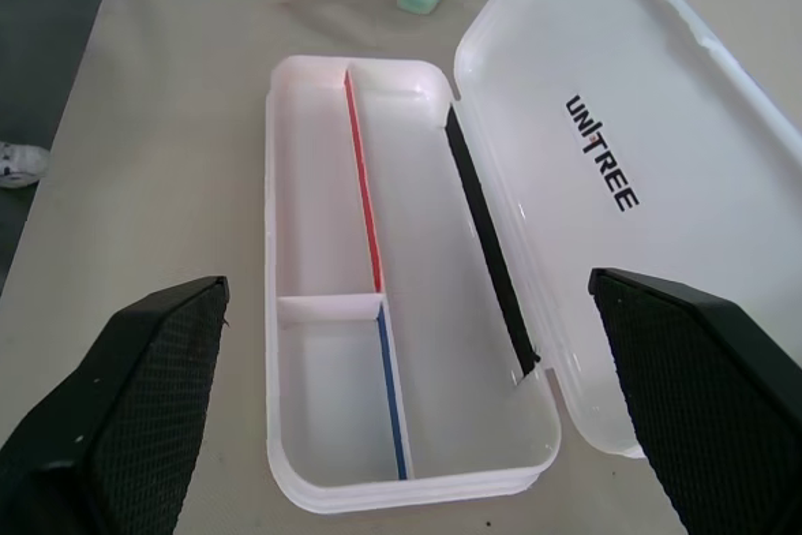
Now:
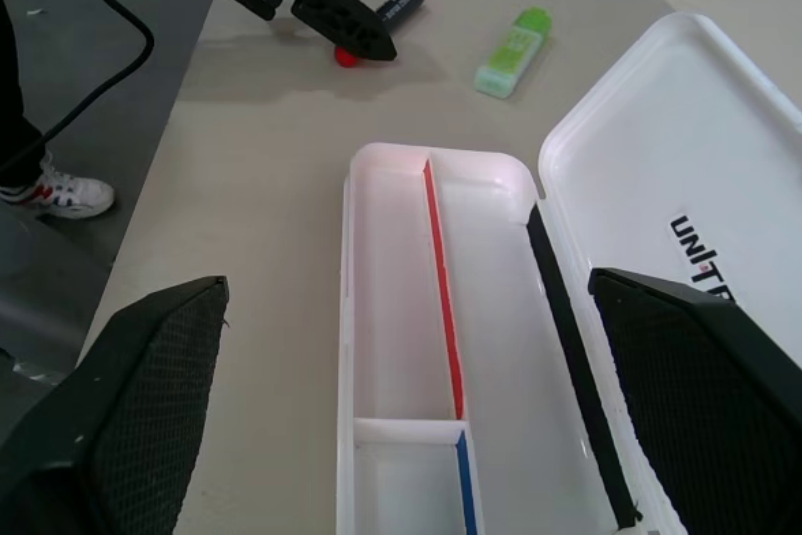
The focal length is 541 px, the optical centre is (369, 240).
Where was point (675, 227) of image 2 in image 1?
[570, 107]
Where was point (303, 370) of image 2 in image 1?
[233, 267]
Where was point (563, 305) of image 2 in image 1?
[475, 191]
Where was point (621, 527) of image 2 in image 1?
[525, 374]
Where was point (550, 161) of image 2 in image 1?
[464, 65]
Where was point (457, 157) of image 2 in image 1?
[378, 69]
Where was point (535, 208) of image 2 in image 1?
[451, 109]
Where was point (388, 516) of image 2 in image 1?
[316, 384]
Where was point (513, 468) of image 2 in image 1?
[431, 337]
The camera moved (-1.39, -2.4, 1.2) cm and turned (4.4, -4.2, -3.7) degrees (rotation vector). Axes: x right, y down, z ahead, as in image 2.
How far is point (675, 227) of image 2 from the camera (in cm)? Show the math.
Match in image 1: (570, 107)
Lens distortion: small
Without the rotation = (570, 107) rotated by (-4.4, 4.2, 3.7) degrees = (620, 162)
Parallax in y = 162 - 227 = -65 px
Pixels from centre = 162 - 240 = -78 px
Depth = (focal length * move down - pixels from centre * move ahead) / parallax = (541 * (-2.4) - (-78) * 1.2) / (-65) = (-1298.4 - (-93.6)) / (-65) = -1204.8 / (-65) = 18.5 cm
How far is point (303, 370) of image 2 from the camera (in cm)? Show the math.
Match in image 1: (233, 267)
Lens distortion: small
Without the rotation = (233, 267) rotated by (-4.4, 4.2, 3.7) degrees = (271, 301)
Parallax in y = 301 - 370 = -69 px
Pixels from centre = 301 - 240 = 61 px
Depth = (focal length * move down - pixels from centre * move ahead) / parallax = (541 * (-2.4) - 61 * 1.2) / (-69) = (-1298.4 - 73.2) / (-69) = -1371.6 / (-69) = 19.9 cm
